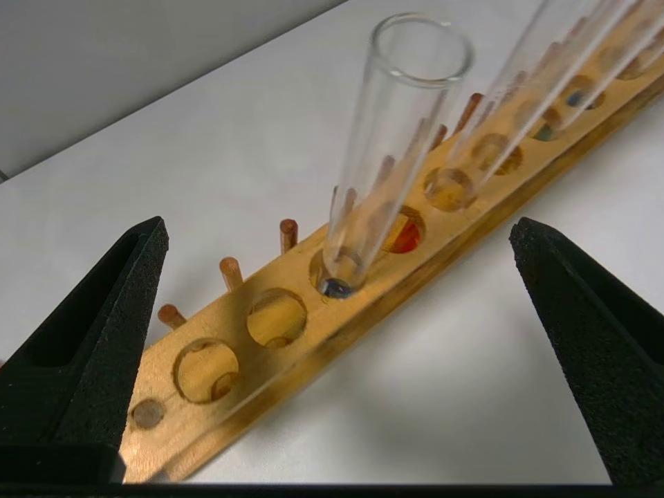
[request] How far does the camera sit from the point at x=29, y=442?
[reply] 0.059 m.
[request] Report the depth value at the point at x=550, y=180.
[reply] The depth is 0.290 m.
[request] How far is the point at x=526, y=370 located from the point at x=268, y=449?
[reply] It comes to 0.141 m.
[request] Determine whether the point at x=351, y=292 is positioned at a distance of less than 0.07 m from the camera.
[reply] Nope.
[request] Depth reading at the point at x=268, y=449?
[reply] Around 0.220 m.
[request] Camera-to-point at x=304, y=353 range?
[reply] I'd say 0.158 m.
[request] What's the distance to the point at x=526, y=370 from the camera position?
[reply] 0.245 m from the camera.
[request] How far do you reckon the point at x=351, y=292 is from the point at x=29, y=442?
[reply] Looks like 0.120 m.
